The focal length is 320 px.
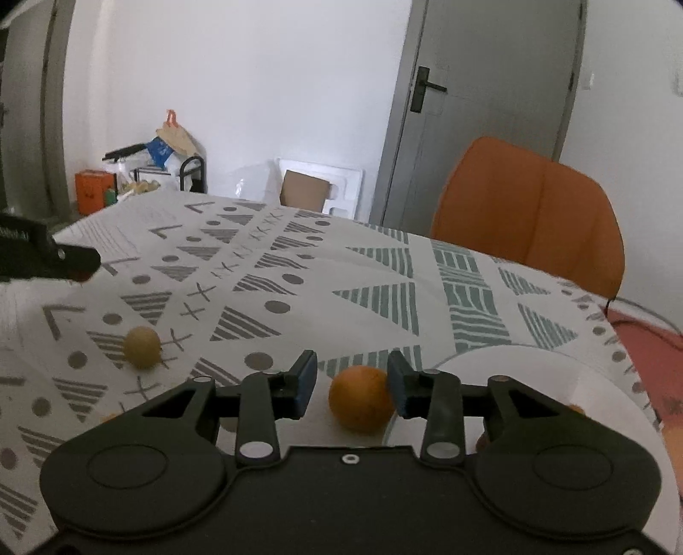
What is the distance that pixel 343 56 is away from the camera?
1279 millimetres

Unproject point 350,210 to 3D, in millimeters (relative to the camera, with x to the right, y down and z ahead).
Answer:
(-5, -380, 1647)

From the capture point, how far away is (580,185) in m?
0.576

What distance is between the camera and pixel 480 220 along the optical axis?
0.584m

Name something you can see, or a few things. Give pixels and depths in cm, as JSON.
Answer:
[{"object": "white plate", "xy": [556, 384], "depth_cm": 17.8}, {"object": "yellowish round fruit", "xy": [142, 346], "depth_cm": 16.6}, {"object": "orange chair", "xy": [529, 213], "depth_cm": 61.1}, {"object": "grey door", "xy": [483, 107], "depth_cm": 128.5}]

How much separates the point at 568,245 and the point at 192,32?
2082mm

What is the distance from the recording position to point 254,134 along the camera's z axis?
5.085 ft

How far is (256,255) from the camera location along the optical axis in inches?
12.20

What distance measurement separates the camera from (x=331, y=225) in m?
0.400

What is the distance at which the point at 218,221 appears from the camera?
0.366 meters

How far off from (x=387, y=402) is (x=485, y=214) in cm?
53.2

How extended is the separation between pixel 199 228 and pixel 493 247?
1.768 feet

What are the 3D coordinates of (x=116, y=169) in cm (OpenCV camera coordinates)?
(-145.2, -70.0, 147.8)

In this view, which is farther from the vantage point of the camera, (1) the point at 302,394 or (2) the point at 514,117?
(2) the point at 514,117

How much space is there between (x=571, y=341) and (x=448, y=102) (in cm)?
141.6

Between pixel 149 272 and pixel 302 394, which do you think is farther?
pixel 149 272

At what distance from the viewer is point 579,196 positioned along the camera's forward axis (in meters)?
0.575

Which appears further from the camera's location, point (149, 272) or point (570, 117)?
point (570, 117)
